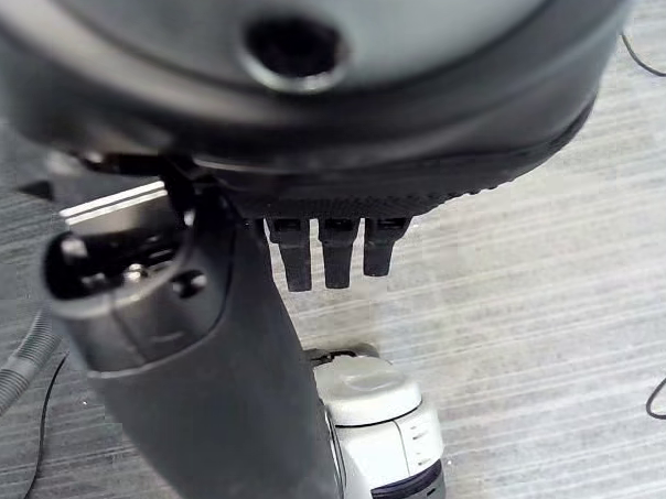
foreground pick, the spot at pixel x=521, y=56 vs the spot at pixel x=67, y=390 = the spot at pixel x=521, y=56
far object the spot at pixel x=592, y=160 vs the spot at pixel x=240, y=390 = the spot at pixel x=592, y=160
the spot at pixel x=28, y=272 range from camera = 71 centimetres
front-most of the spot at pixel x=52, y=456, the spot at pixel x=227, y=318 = the spot at pixel x=227, y=318
